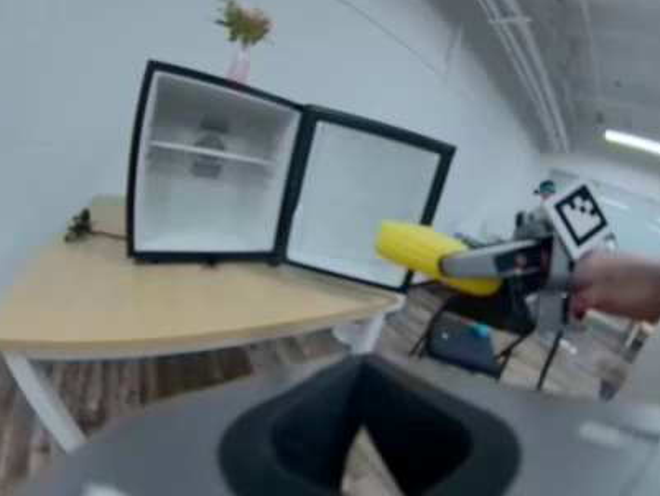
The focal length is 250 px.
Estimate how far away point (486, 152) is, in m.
2.922
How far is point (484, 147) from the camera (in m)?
2.868
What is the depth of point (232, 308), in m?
0.500
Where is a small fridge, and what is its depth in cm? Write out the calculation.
Position in the image: (236, 172)
Edges: (265, 261), (300, 105)
Span in the image = sqrt((300 - 265)^2 + (261 - 105)^2) = 160 px
Physical span ≈ 46.7 cm
Distance = focal length * physical span / span in the image = 250 * 46.7 / 160 = 73.0 cm
